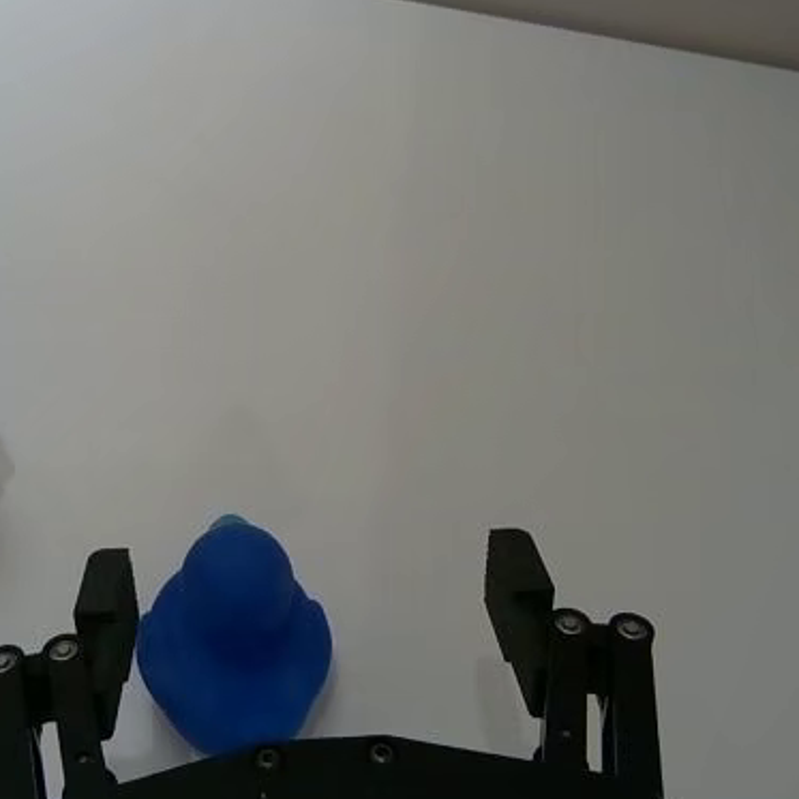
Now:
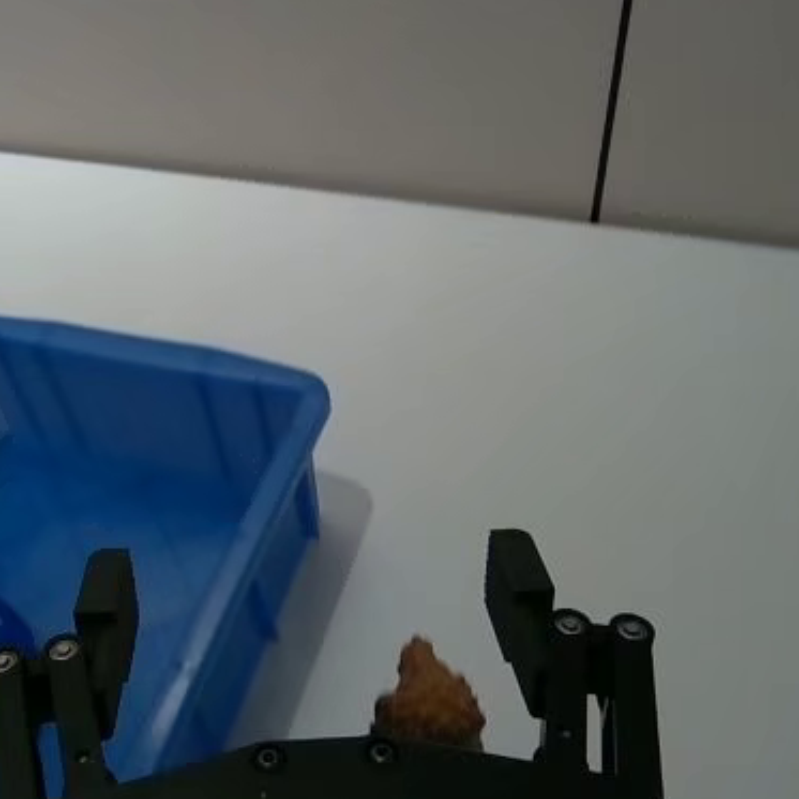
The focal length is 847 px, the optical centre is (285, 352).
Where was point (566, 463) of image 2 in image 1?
[110, 164]
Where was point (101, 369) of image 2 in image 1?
out of view
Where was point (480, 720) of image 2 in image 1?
out of view
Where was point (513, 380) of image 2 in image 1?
[64, 90]
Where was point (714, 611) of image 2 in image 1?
[240, 284]
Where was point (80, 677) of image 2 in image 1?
on the gripper
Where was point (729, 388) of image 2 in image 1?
[281, 100]
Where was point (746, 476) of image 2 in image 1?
[286, 172]
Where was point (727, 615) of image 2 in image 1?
[251, 287]
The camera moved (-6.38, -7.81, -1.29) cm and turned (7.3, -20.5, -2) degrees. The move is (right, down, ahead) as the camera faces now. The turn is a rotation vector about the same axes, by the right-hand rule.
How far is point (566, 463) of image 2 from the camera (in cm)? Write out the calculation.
Match in image 1: (110, 164)
Lens distortion: small
With the camera's turn undone = (110, 164) rotated by (-7.3, 20.5, 2) degrees = (422, 276)
Shift in y = 276 - 463 = -187 px
Pixels from centre = 276 - 352 = -76 px
Depth = (focal length * move down - pixels from centre * move ahead) / shift = (847 * (-7.81) - (-76) * (-1.29)) / (-187) = (-6615.07 - 98.04) / (-187) = -6713.11 / (-187) = 35.9 cm
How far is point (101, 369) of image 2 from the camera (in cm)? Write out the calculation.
Match in image 1: out of view, so can't triangulate
Estimated depth ~ 34.2 cm
